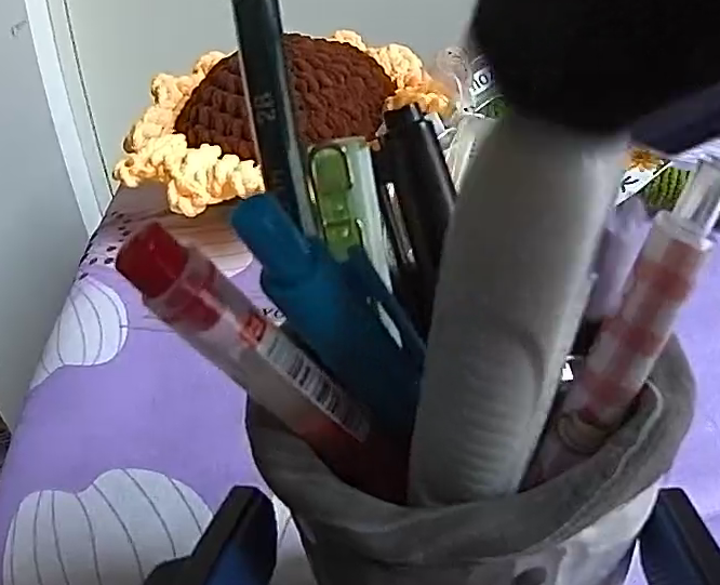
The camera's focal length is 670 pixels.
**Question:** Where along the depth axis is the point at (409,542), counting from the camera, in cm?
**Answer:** Roughly 7.9 cm

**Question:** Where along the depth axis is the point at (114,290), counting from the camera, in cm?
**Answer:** Roughly 32.8 cm

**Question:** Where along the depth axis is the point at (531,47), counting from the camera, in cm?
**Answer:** Roughly 5.2 cm

